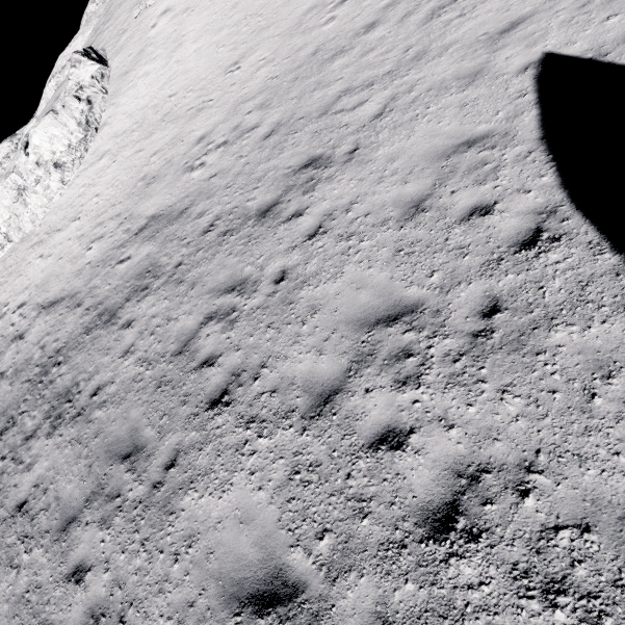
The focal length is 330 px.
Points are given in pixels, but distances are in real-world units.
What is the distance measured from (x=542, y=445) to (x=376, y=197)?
5434 mm

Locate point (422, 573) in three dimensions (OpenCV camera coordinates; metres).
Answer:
(1.15, 2.74, 3.51)

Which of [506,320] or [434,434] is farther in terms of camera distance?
[506,320]

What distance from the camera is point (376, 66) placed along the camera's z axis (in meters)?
10.2

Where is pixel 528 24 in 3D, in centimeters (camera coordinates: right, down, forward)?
(504, -672, 788)

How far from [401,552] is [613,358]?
322 cm

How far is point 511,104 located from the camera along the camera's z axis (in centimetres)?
686

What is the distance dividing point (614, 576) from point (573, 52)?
881 cm

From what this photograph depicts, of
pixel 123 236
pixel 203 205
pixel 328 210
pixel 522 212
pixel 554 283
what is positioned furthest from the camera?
pixel 123 236

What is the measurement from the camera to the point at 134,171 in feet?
51.5

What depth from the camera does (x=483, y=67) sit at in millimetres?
7879

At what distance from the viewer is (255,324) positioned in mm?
6890

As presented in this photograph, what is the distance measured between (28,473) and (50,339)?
5.44 metres

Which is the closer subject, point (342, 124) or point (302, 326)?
point (302, 326)

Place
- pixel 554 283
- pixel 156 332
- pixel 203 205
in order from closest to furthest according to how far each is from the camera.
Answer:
pixel 554 283
pixel 156 332
pixel 203 205

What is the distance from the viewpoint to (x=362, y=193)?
752cm

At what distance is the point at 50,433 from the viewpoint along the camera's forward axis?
8.58 meters

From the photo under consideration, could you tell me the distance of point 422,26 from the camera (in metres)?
10.1

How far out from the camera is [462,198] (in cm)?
615

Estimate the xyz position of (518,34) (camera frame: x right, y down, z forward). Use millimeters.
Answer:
(4788, -6467, 7870)

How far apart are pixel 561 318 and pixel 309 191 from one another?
6241 mm

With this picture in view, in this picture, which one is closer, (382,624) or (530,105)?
(382,624)

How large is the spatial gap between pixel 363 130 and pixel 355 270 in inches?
187
